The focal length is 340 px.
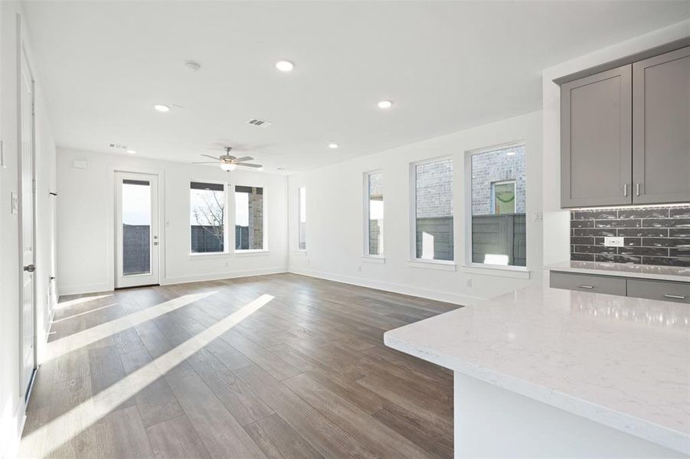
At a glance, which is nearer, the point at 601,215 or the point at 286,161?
the point at 601,215

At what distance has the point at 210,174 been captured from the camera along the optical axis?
7617mm

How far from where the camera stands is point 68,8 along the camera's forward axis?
228 cm

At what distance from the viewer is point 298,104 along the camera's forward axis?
3963 millimetres

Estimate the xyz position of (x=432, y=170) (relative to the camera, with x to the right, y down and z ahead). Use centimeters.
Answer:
(144, -98, 560)

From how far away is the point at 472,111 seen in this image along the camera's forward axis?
4219 mm

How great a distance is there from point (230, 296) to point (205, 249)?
91.3 inches

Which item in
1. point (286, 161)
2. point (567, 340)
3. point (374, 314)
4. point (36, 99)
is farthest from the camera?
point (286, 161)

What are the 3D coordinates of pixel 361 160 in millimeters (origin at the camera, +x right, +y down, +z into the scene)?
(320, -1378, 6773)

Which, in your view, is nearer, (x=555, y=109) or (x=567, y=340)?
(x=567, y=340)

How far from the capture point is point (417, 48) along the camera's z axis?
110 inches

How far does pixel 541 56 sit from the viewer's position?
291cm

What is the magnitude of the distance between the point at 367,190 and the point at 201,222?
381 cm

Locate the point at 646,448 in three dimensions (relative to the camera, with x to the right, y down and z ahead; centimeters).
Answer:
(57, 41, 64)

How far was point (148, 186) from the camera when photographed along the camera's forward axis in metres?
6.95

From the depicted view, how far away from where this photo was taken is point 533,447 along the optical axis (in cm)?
80

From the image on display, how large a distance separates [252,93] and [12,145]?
86.8 inches

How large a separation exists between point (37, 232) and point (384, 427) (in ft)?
10.7

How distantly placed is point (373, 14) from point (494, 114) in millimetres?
2617

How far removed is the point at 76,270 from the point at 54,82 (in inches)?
157

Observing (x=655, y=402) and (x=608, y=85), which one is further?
(x=608, y=85)

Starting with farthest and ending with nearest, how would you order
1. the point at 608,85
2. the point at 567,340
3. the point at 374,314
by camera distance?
the point at 374,314
the point at 608,85
the point at 567,340

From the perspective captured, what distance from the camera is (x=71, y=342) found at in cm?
354
